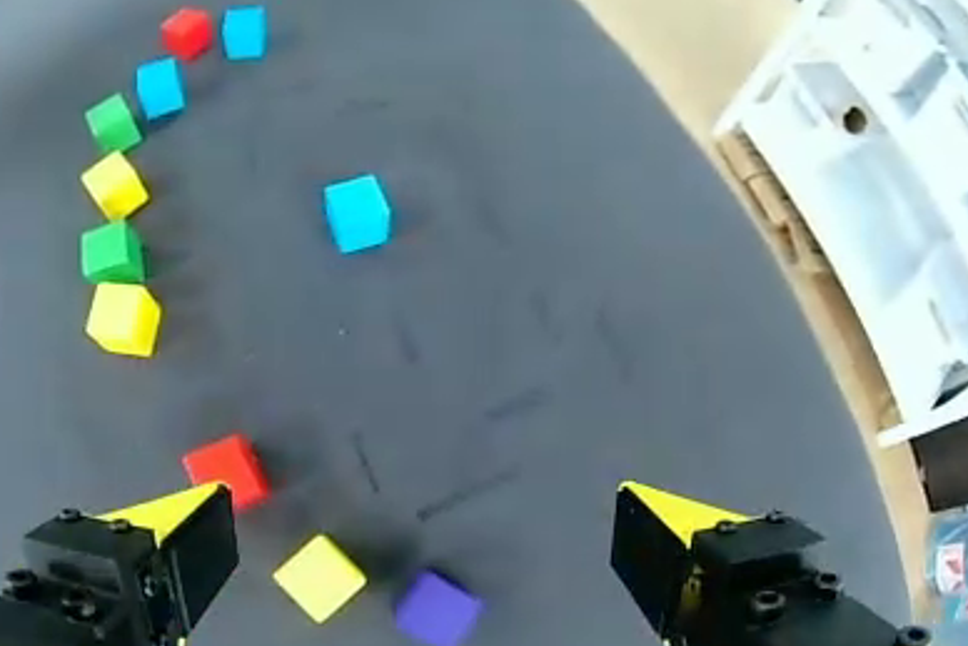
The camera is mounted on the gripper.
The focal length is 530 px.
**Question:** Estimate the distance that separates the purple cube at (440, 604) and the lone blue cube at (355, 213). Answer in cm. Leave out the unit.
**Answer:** 20.7

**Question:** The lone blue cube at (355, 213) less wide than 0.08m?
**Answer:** Yes.

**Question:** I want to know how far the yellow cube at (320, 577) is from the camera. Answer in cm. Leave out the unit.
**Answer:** 20.8

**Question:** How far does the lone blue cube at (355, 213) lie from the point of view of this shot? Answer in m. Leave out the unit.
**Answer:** 0.288

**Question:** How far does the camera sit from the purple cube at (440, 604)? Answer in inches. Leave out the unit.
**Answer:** 8.2

